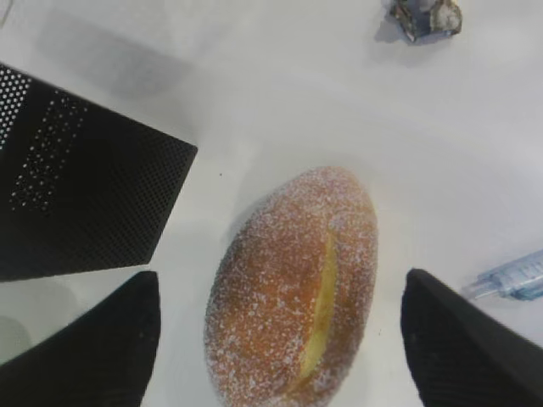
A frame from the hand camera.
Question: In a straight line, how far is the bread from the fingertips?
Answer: 2.7 centimetres.

